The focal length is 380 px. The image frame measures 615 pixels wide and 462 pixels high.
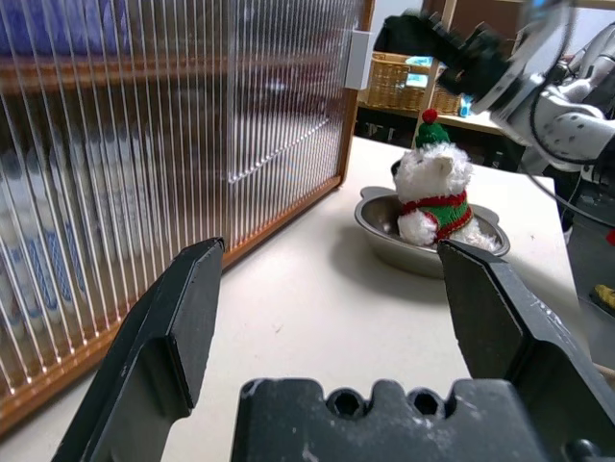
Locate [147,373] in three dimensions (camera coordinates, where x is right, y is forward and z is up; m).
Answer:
(-0.028, 0.066, -0.025)

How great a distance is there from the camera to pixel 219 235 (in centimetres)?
31.2

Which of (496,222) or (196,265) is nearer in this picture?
(196,265)

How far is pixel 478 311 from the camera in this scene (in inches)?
3.39

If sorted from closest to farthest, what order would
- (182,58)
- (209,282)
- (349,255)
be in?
(209,282)
(182,58)
(349,255)

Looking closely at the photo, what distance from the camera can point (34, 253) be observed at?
18.1cm

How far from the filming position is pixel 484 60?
14.37 inches

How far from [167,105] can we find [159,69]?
0.80 inches

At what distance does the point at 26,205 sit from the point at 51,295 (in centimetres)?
5.1

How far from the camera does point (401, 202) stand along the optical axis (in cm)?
37.2

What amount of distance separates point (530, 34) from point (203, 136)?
1.059 ft

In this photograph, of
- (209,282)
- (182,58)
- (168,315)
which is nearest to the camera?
(168,315)

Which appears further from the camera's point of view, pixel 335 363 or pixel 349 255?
pixel 349 255

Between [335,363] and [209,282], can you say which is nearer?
[209,282]

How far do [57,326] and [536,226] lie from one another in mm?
479

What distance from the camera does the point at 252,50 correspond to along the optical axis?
0.279 meters

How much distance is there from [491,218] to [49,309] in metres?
0.373

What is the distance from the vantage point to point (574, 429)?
0.206ft

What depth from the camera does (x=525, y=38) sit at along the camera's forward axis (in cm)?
36.0

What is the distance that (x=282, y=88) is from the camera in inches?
12.92

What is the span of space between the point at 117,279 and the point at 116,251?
0.060ft

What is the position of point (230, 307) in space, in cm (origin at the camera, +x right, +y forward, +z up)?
(-5.6, 27.4, -5.4)

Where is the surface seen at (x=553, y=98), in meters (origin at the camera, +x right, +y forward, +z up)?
(0.231, 0.351, 0.126)
